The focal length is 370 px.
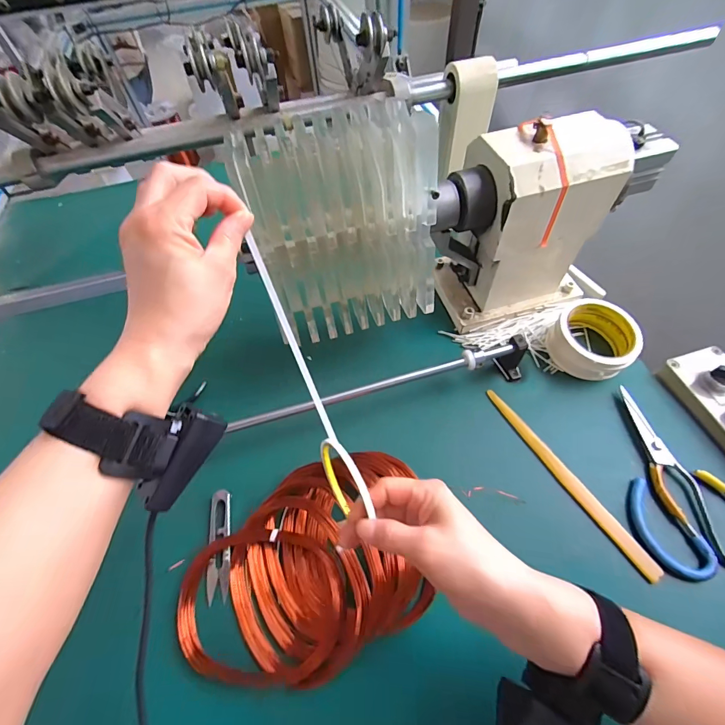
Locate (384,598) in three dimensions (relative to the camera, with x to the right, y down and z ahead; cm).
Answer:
(2.0, 21.1, 33.0)

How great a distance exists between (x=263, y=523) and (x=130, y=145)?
44.4cm

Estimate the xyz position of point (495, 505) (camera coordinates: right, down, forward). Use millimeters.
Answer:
(150, 162, 417)

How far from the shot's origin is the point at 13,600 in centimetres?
16.4

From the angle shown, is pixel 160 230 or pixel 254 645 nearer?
pixel 160 230

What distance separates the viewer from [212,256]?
0.231 metres

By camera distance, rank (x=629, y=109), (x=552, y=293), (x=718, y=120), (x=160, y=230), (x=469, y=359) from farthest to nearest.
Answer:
(x=629, y=109)
(x=718, y=120)
(x=552, y=293)
(x=469, y=359)
(x=160, y=230)

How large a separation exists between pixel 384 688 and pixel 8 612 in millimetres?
362

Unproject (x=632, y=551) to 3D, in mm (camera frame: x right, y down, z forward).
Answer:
(260, 182, 355)

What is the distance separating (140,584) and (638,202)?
1.800 meters

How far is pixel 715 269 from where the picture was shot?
111.8 cm

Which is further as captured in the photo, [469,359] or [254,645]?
[469,359]

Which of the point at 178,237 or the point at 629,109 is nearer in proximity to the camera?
the point at 178,237

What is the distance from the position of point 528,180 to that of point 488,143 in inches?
2.27

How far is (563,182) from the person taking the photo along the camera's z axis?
14.10 inches

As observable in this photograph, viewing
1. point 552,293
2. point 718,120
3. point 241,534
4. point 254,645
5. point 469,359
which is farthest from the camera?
point 718,120

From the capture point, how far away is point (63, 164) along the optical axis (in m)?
0.404

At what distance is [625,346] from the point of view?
0.458 metres

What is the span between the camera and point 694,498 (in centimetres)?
38.3

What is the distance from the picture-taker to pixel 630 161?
36.6cm

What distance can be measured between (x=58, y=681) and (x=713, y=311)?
161.7 centimetres

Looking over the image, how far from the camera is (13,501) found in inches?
6.78

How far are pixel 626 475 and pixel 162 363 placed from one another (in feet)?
1.512
